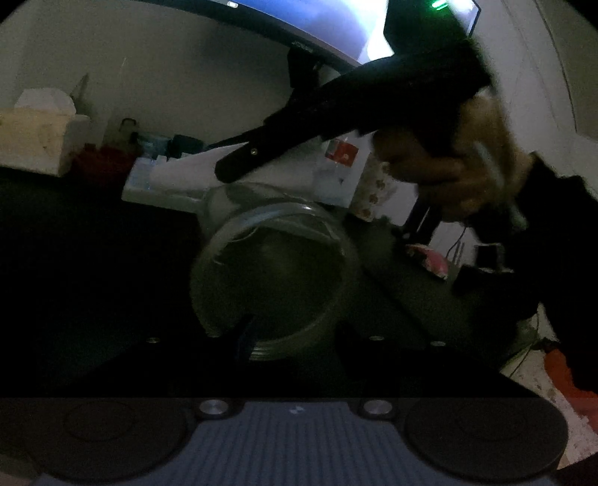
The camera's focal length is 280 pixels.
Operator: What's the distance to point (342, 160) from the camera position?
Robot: About 55.2cm.
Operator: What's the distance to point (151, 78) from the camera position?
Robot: About 41.7cm.
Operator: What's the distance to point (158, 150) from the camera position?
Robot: About 39.4cm.
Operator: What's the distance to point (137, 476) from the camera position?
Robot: About 3.2cm.
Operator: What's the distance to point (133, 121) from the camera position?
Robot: About 44.1cm.
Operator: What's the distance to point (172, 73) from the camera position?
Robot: About 43.2cm.
